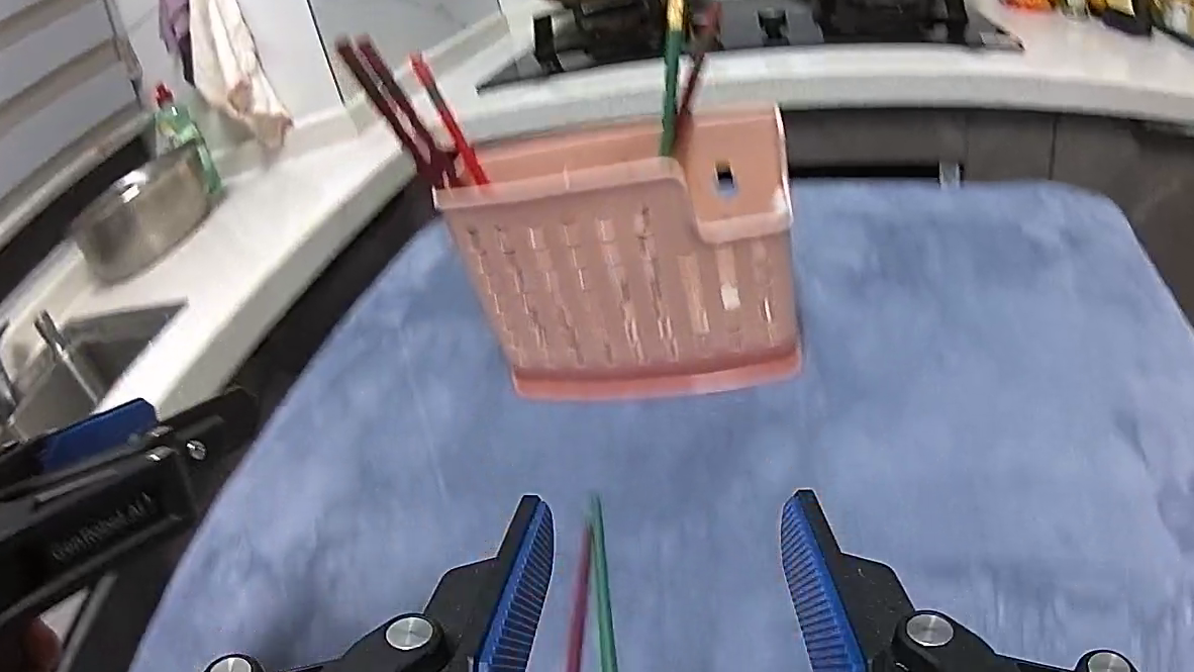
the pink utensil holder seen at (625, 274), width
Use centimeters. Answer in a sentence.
The width of the pink utensil holder seen at (625, 274) is 18 cm.
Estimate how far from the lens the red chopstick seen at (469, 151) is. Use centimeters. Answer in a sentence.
From the lens, the red chopstick seen at (469, 151) is about 35 cm away.
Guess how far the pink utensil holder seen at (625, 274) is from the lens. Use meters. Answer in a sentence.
In camera coordinates, the pink utensil holder seen at (625, 274) has a depth of 0.33 m.
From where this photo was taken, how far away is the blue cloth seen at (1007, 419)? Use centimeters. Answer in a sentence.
In this image, the depth of the blue cloth seen at (1007, 419) is roughly 32 cm.
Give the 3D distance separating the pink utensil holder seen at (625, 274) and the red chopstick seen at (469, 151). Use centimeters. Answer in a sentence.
distance from the pink utensil holder seen at (625, 274) to the red chopstick seen at (469, 151) is roughly 13 cm
